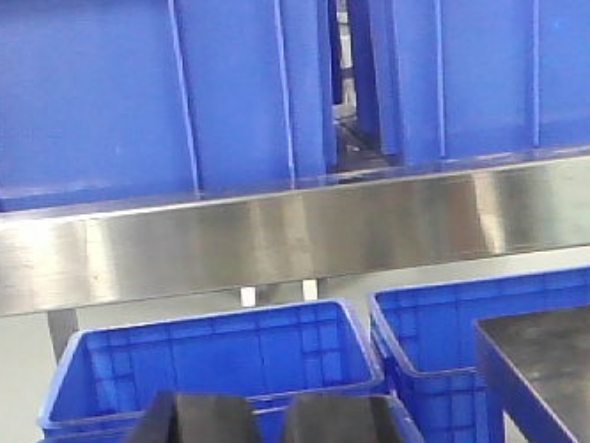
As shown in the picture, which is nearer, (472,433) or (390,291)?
(472,433)

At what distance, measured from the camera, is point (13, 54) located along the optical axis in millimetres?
556

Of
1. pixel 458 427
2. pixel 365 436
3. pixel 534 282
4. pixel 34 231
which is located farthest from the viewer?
pixel 534 282

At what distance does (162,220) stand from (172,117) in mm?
78

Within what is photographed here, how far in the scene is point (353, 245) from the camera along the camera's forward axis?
1.822ft

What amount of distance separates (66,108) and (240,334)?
2.869 ft

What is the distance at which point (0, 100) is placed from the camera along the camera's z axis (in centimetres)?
56.3

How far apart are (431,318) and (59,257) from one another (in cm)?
116.5

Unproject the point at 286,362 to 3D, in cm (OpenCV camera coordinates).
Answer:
(-1.5, 24.0, 148.3)

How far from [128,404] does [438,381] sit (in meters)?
0.464

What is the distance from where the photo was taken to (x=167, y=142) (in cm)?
58.1

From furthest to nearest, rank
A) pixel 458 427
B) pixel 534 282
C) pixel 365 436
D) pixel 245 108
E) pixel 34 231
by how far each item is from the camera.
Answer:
pixel 534 282, pixel 458 427, pixel 245 108, pixel 34 231, pixel 365 436

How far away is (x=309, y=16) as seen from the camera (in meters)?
0.569

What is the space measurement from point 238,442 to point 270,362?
1374 mm

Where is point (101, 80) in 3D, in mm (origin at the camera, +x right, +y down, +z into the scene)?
(-125, -92, 567)

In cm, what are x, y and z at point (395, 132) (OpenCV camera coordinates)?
(7.1, -6.3, 62.3)

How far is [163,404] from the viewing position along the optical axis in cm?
11.5

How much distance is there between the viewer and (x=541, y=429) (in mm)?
472

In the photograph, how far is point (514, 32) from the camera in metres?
0.601

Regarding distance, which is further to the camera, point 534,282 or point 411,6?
point 534,282

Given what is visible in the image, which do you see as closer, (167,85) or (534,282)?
(167,85)

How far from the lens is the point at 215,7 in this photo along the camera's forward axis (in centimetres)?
56.2

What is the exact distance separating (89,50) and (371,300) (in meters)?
0.996
